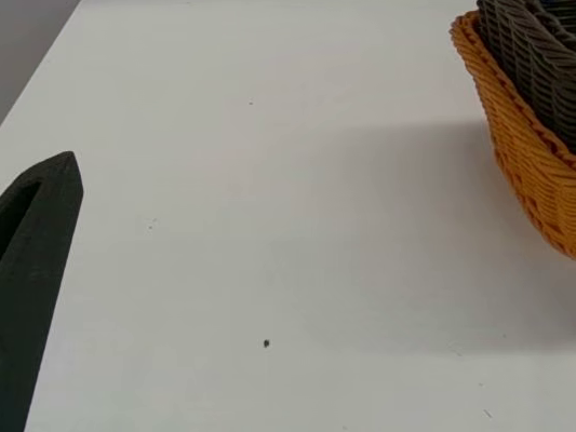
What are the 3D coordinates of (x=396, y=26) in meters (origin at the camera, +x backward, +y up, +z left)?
(-0.621, 0.170, -0.097)

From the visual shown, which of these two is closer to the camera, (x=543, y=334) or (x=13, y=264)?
(x=13, y=264)

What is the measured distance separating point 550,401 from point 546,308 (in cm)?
5.9

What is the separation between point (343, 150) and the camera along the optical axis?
0.49m

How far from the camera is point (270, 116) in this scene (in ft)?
1.72

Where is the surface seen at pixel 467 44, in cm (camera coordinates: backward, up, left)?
(-42.7, 10.6, -11.1)

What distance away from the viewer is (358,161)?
1.569ft

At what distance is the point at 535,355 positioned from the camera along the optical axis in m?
0.35

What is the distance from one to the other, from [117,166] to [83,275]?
0.10 metres

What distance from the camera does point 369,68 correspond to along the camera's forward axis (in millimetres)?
568

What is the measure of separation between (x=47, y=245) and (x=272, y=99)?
44.6 cm

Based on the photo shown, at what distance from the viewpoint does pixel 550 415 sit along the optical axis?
327mm

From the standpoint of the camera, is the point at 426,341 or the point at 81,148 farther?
the point at 81,148

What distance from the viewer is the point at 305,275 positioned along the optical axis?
1.311 feet

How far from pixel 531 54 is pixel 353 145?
0.17m

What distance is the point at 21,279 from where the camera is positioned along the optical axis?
0.304 ft

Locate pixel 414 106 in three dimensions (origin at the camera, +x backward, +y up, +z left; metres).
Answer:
(-0.524, 0.083, -0.096)

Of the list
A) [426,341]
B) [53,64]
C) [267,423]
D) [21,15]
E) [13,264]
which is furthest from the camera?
[21,15]

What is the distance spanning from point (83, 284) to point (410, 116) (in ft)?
0.86

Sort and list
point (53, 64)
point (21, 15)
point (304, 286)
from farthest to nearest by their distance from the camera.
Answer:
point (21, 15), point (53, 64), point (304, 286)

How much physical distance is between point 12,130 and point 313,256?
26.3cm

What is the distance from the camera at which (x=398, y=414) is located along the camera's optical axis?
33.0 cm

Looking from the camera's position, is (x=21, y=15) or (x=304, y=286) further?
(x=21, y=15)
